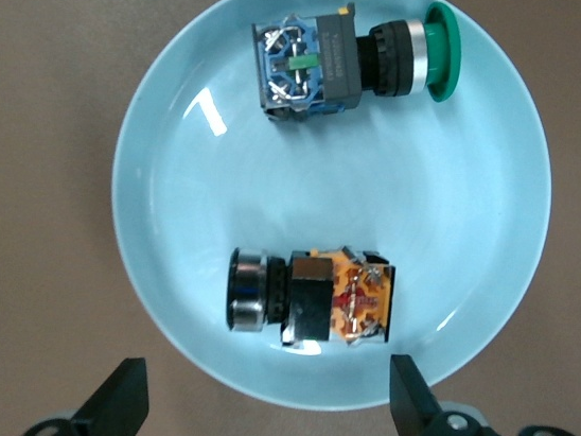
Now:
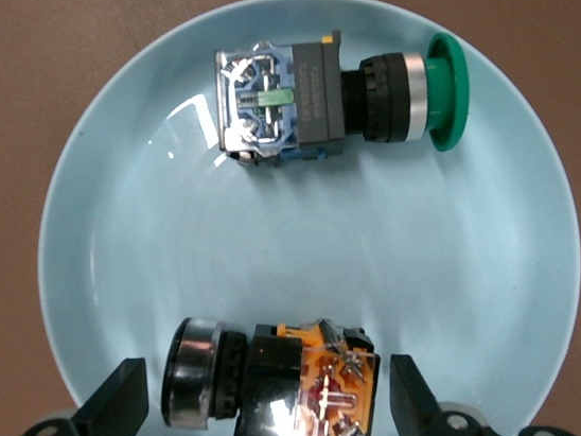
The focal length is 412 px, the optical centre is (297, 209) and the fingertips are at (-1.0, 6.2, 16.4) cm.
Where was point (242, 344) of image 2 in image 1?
[284, 265]
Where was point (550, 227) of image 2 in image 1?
[527, 162]
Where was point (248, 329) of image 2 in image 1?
[285, 255]
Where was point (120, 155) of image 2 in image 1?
[169, 116]
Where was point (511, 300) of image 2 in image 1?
[497, 223]
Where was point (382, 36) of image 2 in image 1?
[386, 6]
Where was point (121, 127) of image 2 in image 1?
[169, 92]
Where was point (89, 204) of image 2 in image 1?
[147, 159]
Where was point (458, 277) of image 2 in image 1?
[453, 206]
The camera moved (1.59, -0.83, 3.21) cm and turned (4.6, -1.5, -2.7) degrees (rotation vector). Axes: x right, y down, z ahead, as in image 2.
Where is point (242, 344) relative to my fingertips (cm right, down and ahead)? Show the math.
In image 1: (284, 265)
Lens distortion: small
Without the rotation = (284, 265) rotated by (-4.6, 1.5, 2.7) degrees = (291, 299)
Disparity in x = 291 − 242 = 49 px
Pixels from centre = 291 − 297 = -6 px
Depth = (focal length × move right − pixels from centre × move ahead) / disparity = (412 × 1.59 − (-6) × 3.21) / 49 = (655.08 − (-19.26)) / 49 = 674.34 / 49 = 13.8 cm
Right of the camera = (x − centre x) × depth / focal length = (242 − 297) × 13.8 / 412 = -1.8 cm
Down from the camera = (y − centre y) × depth / focal length = (344 − 209) × 13.8 / 412 = 4.5 cm
From the fingertips = (right, down, depth) − fingertips = (-1.8, 4.5, 13.8) − (-1.0, 6.2, 16.4) = (-0.8, -1.7, -2.6) cm
Between the fingers? no
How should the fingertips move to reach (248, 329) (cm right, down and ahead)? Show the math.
In image 1: (285, 255)
Lens distortion: small
Without the rotation = (285, 255) rotated by (-4.6, 1.5, 2.7) degrees = (293, 288)
Disparity in x = 293 − 248 = 45 px
Pixels from centre = 293 − 297 = -4 px
Depth = (focal length × move right − pixels from centre × move ahead) / disparity = (412 × 1.59 − (-4) × 3.21) / 45 = (655.08 − (-12.84)) / 45 = 667.92 / 45 = 14.8 cm
Right of the camera = (x − centre x) × depth / focal length = (248 − 297) × 14.8 / 412 = -1.8 cm
Down from the camera = (y − centre y) × depth / focal length = (329 − 209) × 14.8 / 412 = 4.3 cm
From the fingertips = (right, down, depth) − fingertips = (-1.8, 4.3, 14.8) − (-1.0, 6.2, 16.4) = (-0.8, -1.9, -1.6) cm
Between the fingers? no
